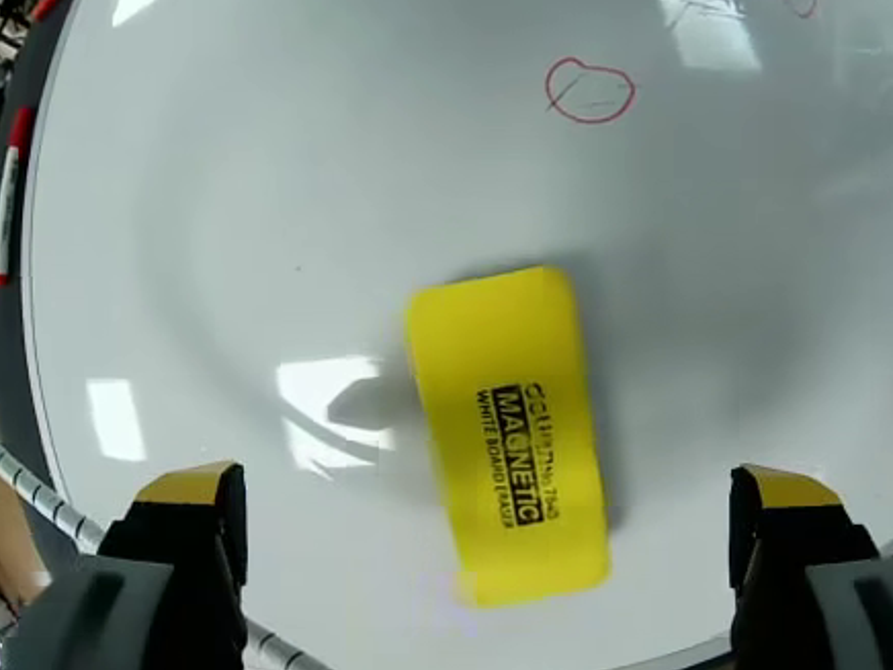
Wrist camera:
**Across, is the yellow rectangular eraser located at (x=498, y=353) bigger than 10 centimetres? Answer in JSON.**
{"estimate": false}

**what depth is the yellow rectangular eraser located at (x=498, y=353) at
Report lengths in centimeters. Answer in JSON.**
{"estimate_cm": 12.2}

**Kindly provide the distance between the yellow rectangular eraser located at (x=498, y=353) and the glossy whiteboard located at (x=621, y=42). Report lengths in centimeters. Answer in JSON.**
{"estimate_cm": 13.4}

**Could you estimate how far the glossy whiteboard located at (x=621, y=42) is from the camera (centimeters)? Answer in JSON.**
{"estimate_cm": 15.1}

